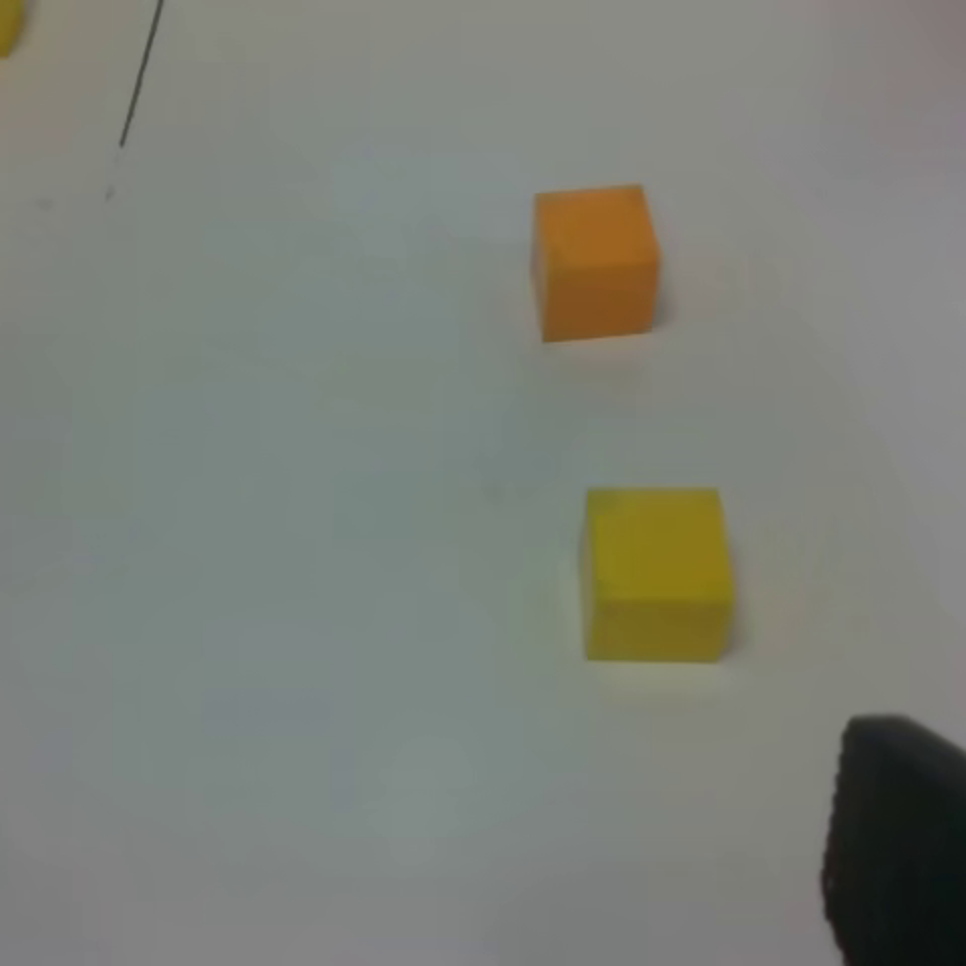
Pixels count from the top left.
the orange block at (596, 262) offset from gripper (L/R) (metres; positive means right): +0.097
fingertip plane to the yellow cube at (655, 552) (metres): 0.210
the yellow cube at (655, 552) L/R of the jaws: right
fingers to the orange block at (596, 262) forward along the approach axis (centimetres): 31.4
